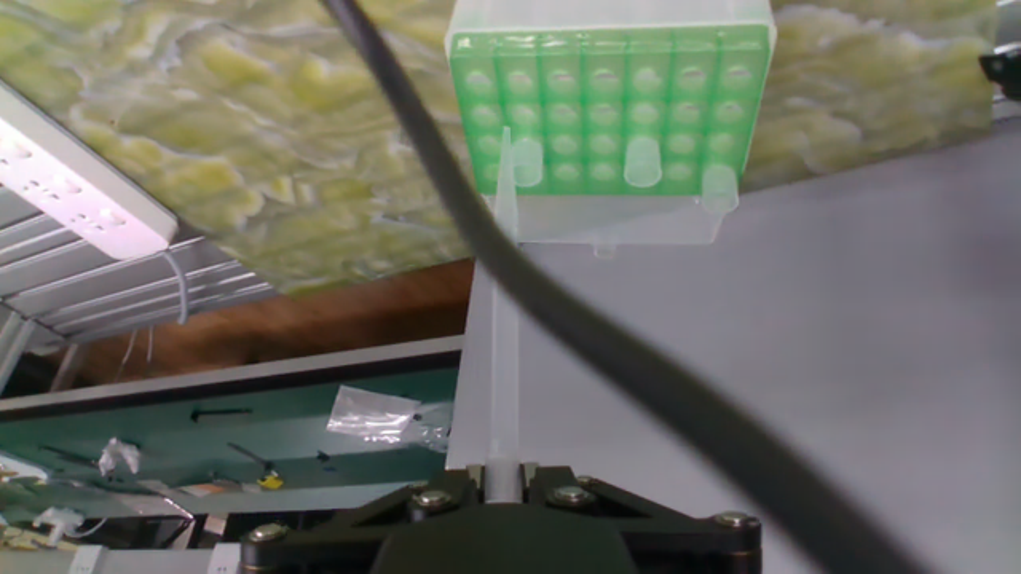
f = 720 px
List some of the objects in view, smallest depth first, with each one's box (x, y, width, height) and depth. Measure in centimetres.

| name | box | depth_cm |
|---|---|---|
| green pipette tip rack | [450, 24, 322, 172] | 29.1 |
| white power strip | [0, 83, 177, 177] | 52.6 |
| clear plastic bag | [327, 386, 126, 67] | 119.7 |

